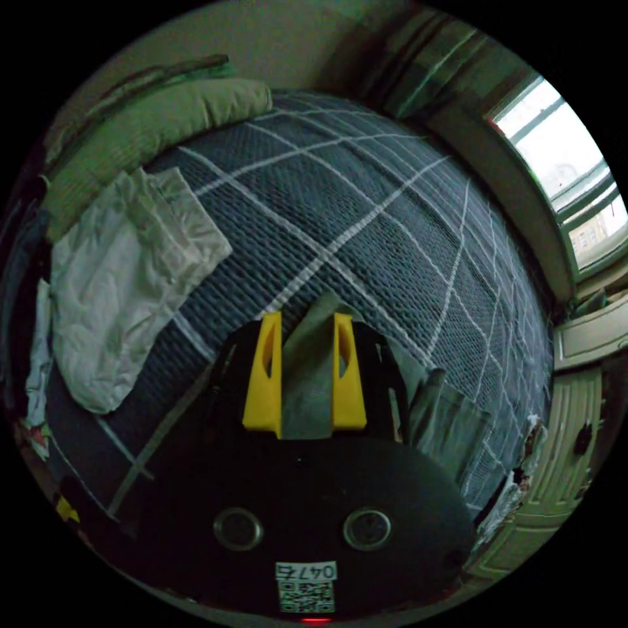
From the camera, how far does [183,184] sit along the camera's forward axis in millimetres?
145

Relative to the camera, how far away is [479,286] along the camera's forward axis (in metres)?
0.305

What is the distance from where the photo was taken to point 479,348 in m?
0.258

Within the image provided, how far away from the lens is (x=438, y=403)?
0.196 m
